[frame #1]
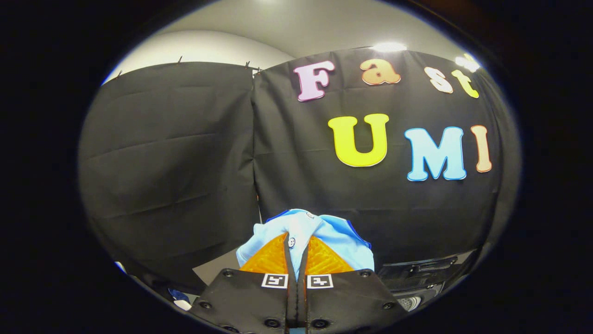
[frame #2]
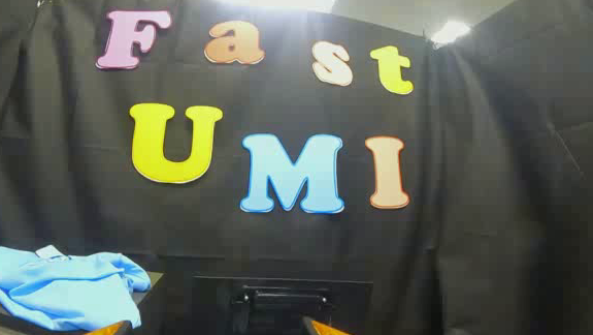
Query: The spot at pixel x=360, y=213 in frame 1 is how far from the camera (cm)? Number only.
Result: 77.2
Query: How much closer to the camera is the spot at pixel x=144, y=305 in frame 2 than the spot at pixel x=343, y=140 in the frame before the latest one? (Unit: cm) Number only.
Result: 40.3
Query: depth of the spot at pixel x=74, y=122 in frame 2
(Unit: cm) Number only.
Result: 94.8
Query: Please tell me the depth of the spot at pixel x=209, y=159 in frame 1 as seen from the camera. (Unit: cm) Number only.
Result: 71.3
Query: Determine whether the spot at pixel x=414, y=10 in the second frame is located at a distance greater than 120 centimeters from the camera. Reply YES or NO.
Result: YES.
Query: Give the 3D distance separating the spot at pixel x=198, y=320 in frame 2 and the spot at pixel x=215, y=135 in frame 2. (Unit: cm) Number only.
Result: 76.0
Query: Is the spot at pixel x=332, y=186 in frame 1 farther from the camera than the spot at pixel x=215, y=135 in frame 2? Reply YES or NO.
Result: NO.
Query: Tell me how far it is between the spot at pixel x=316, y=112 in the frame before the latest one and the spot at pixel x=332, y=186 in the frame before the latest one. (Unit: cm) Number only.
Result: 49.9
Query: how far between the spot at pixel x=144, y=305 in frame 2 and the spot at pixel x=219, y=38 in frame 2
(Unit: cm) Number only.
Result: 117.3
